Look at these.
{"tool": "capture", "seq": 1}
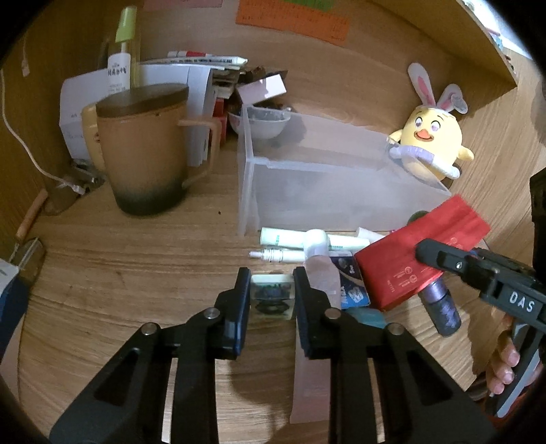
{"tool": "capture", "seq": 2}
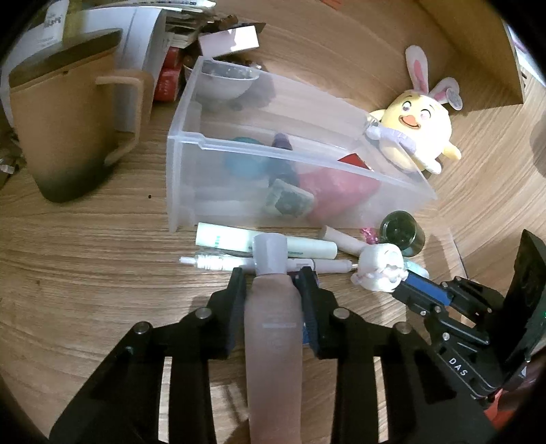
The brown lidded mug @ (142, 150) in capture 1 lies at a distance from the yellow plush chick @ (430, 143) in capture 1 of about 470 mm.
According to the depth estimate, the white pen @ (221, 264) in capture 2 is 126 mm from the camera.
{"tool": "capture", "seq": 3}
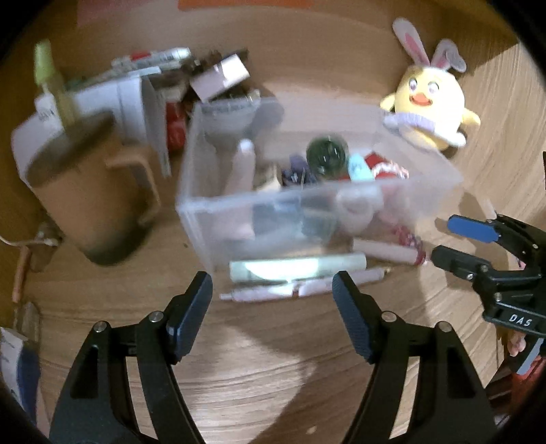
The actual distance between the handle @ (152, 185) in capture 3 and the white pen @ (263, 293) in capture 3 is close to 108 mm.
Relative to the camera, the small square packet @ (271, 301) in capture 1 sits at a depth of 114 mm.
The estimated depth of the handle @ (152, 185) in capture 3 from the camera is 126 mm.
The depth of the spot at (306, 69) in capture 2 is 296 mm.
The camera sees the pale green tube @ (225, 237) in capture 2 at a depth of 133 mm.
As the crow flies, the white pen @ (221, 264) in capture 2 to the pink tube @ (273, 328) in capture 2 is 51 mm.
